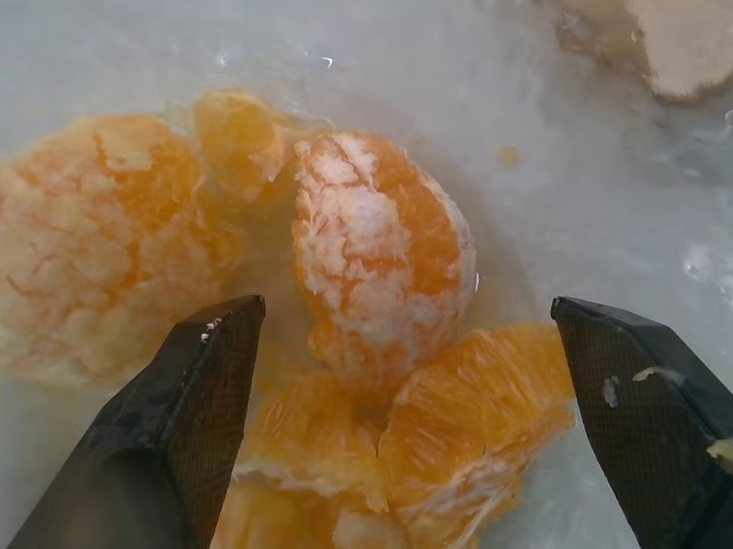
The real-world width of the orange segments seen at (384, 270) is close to 3.8 centimetres.
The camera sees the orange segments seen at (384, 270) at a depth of 8.8 centimetres.
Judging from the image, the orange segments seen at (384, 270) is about 5.4 centimetres long.
